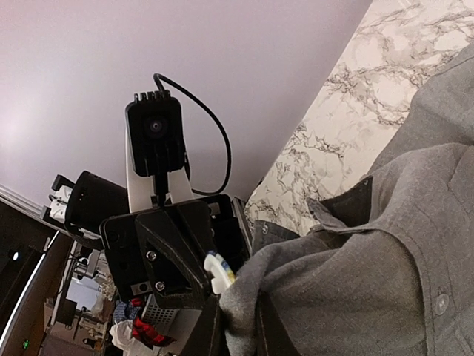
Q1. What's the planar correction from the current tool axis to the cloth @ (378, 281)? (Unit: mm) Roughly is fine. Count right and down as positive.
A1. [63, -5]

